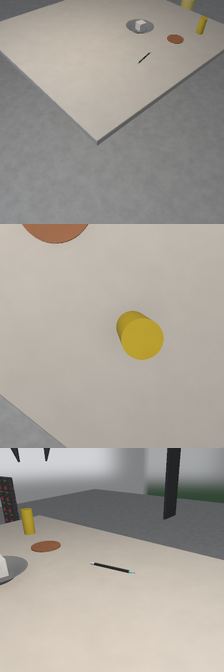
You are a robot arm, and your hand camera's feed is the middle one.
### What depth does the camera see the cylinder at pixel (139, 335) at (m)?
About 0.264 m.

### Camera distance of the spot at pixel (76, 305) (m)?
About 0.342 m.

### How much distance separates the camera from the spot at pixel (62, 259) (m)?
About 0.333 m.

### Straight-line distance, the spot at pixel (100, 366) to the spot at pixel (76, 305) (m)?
About 0.081 m.

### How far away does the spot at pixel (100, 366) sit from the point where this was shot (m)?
About 0.356 m.

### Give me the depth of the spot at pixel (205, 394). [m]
About 0.368 m.

